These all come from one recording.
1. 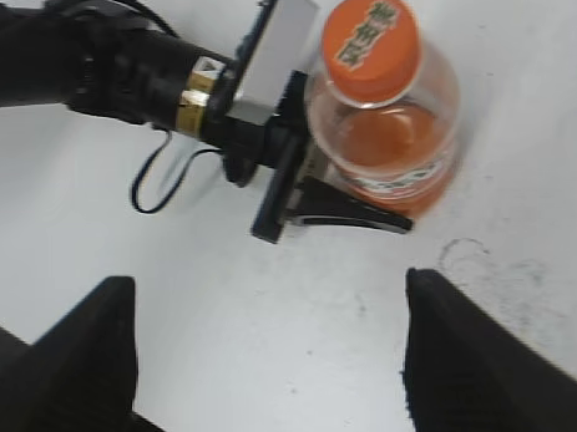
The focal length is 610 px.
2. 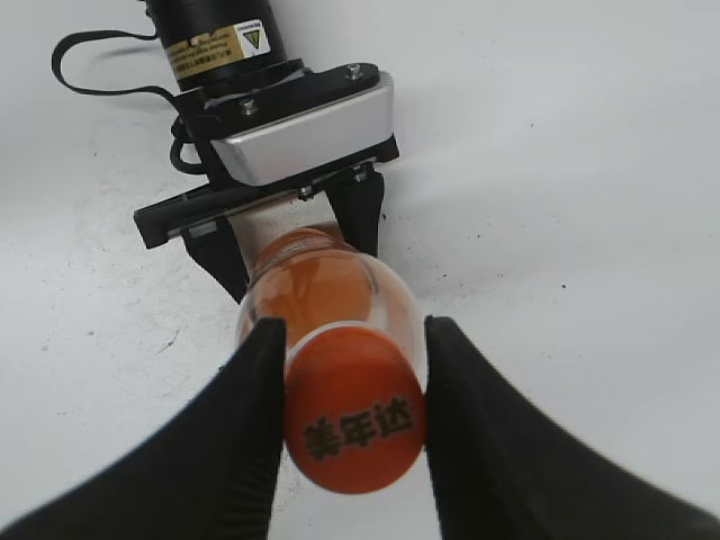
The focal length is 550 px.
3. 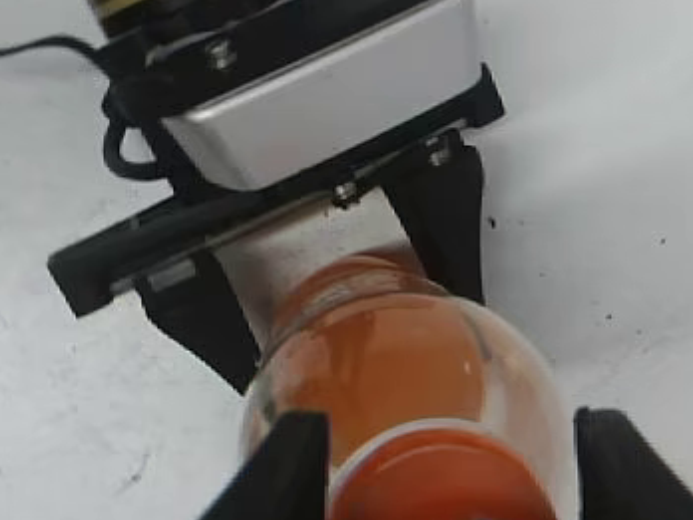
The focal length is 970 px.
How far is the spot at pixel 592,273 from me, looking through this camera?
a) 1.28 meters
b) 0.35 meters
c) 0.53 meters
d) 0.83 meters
b
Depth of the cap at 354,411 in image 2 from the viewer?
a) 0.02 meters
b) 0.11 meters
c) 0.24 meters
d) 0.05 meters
b
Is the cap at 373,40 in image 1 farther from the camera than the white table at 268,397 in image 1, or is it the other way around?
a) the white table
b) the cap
a
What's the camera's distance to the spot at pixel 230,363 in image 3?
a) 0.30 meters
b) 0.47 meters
a
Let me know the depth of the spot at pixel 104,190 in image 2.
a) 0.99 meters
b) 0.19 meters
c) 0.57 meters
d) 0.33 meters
d
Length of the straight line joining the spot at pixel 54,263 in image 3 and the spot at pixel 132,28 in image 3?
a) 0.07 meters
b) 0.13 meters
a
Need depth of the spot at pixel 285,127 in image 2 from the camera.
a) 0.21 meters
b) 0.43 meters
a
